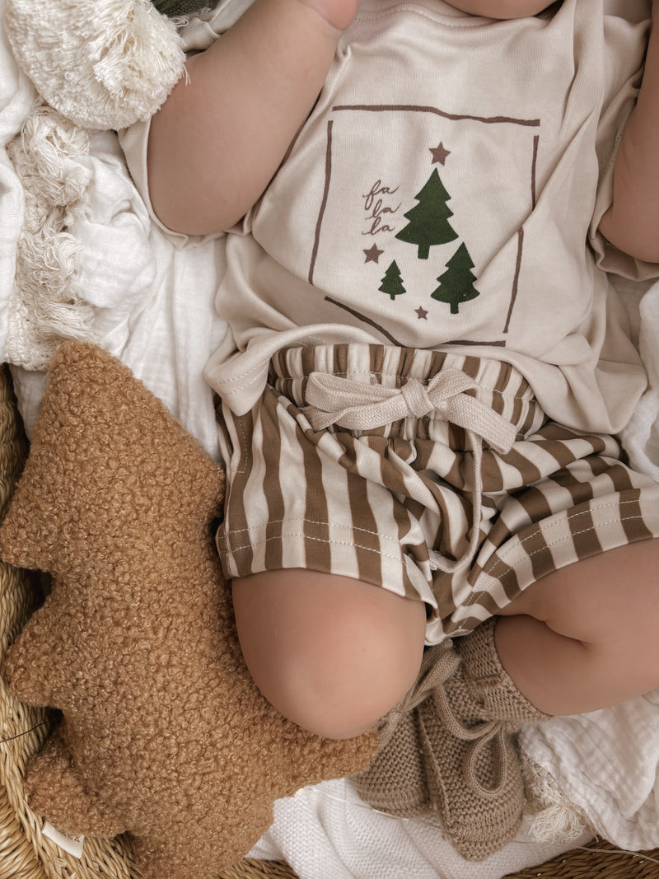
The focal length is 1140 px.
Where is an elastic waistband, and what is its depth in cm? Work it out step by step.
Pixel: (407, 369)
Opposite edges: (273, 358), (530, 390)
Apparent size = √((530 - 273)² + (390 - 358)²) = 259 px
Real size ≈ 13.5 cm
Depth = focal length · real size / apparent size = 1140 · 13.5 / 259 = 59.4 cm
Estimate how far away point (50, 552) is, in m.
0.564
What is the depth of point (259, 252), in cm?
62.2
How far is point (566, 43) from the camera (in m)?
0.578
